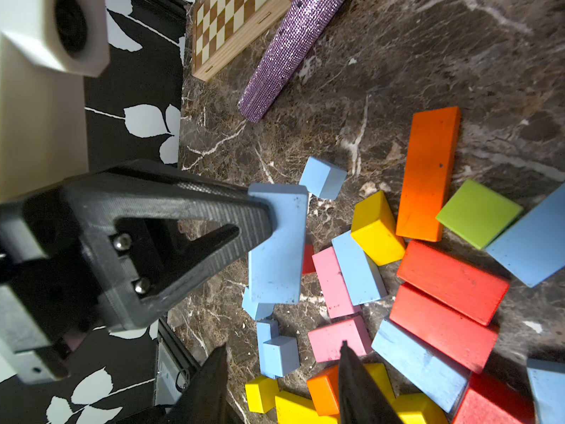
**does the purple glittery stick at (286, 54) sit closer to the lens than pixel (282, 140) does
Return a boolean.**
True

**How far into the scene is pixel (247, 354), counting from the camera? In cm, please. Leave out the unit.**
35.3

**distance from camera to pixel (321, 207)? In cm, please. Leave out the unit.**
26.3

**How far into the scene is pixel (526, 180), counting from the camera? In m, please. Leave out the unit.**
0.150

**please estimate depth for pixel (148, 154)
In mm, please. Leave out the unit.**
569

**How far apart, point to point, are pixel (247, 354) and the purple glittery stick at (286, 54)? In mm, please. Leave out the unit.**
377

